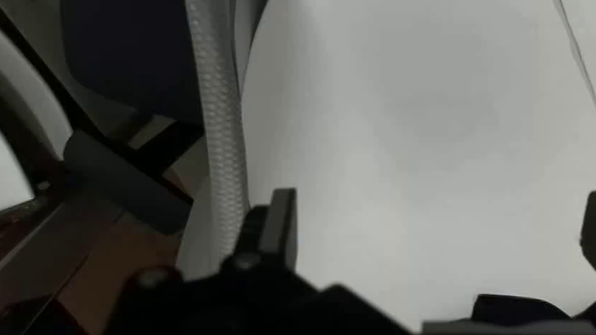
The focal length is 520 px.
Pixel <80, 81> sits 1089 millimetres from the camera.
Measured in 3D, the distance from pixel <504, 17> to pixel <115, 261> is 1299 millimetres.
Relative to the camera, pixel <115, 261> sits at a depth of 1517 millimetres.
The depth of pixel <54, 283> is 1377 millimetres.
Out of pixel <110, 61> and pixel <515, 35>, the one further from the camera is pixel <110, 61>.
